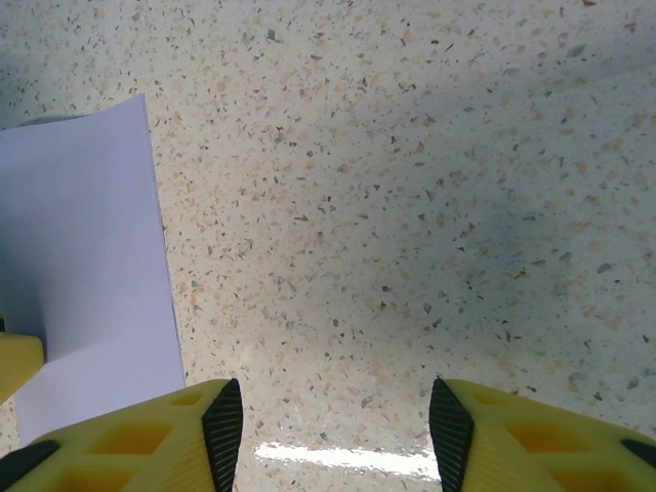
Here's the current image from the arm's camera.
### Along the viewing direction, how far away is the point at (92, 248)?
Approx. 18.5 centimetres

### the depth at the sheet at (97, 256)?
Approx. 18.4 centimetres

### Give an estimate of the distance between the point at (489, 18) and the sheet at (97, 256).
Approx. 18.2 centimetres

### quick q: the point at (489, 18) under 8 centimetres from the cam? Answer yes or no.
No

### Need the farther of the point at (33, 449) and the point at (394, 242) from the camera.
The point at (394, 242)

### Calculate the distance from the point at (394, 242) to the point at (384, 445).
Approx. 6.6 centimetres

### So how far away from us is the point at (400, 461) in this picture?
Approx. 12.8 centimetres

